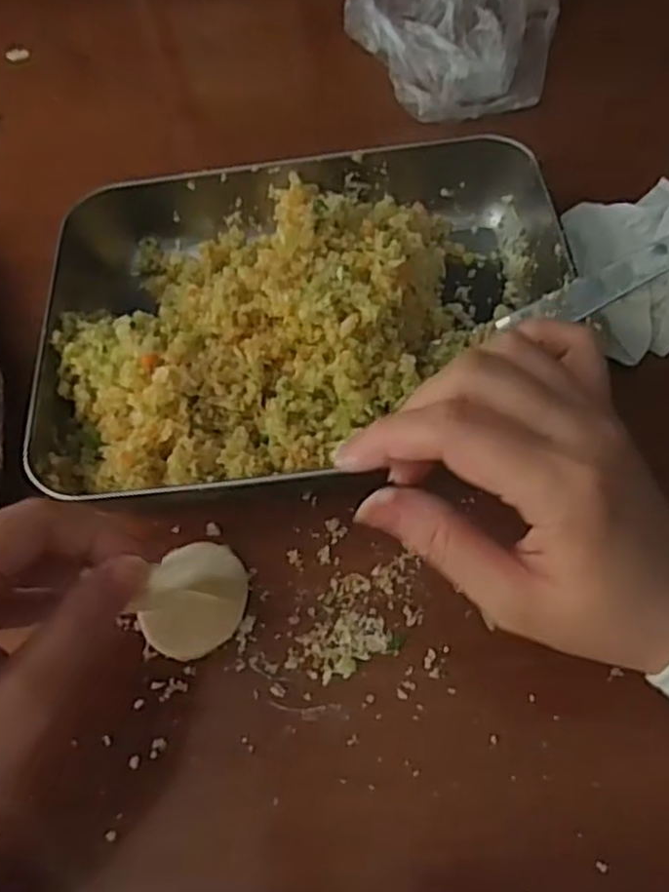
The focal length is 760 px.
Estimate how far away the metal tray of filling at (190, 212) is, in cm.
39.2
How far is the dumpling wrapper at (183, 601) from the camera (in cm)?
33.1
